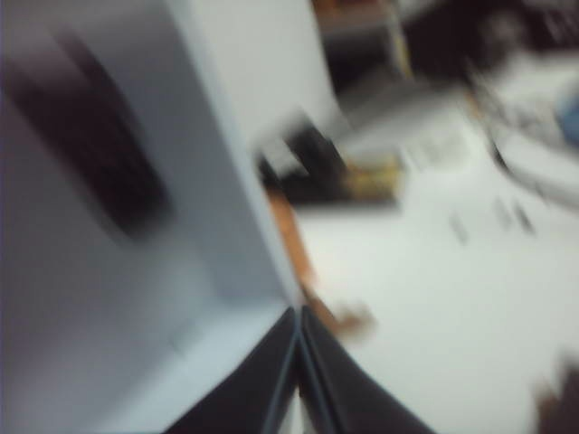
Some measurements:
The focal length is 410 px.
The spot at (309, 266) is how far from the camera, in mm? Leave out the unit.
338
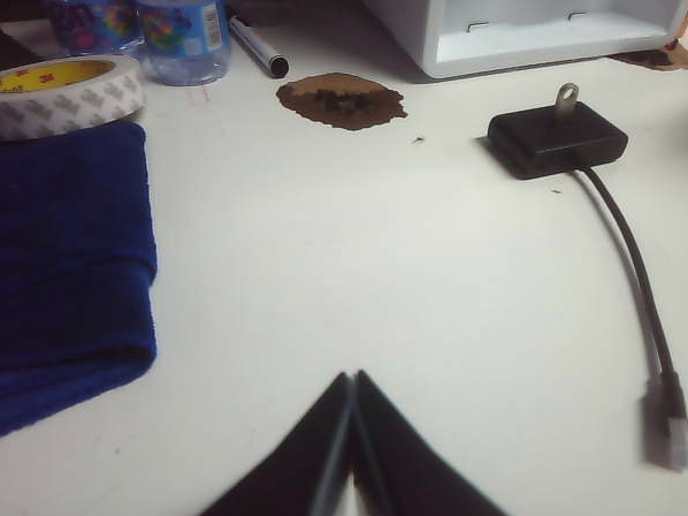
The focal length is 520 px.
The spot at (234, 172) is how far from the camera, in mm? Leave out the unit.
334
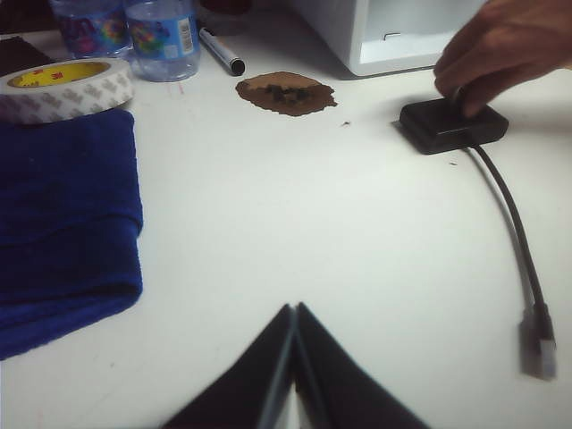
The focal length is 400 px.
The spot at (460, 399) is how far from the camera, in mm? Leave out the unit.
188
